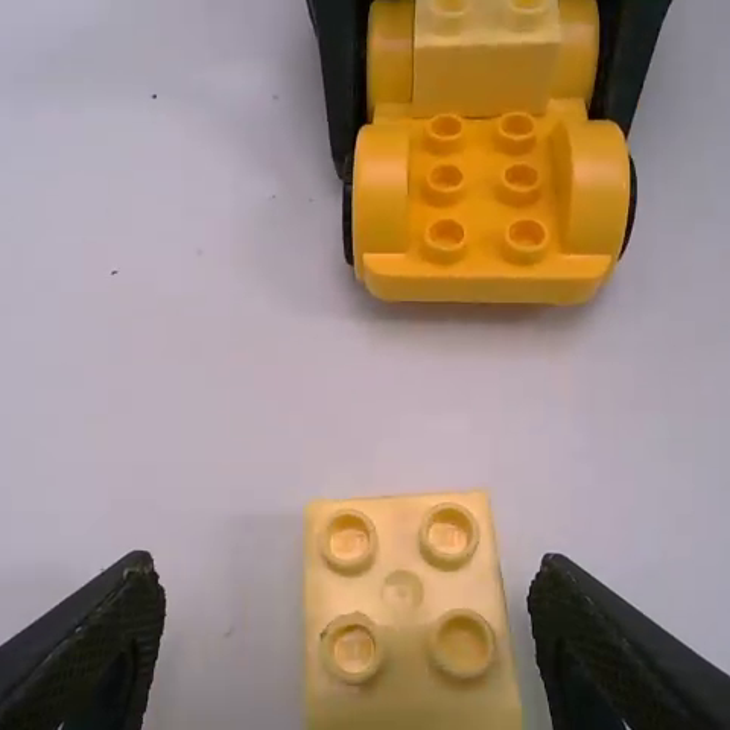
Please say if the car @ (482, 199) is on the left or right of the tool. right
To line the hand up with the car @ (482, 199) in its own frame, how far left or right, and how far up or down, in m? Go 0.030 m to the right and 0.049 m up.
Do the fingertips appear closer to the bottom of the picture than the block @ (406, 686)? No.
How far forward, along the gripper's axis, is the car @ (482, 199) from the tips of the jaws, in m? Something like 0.062 m.
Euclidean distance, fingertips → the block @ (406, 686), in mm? The gap is 17 mm.
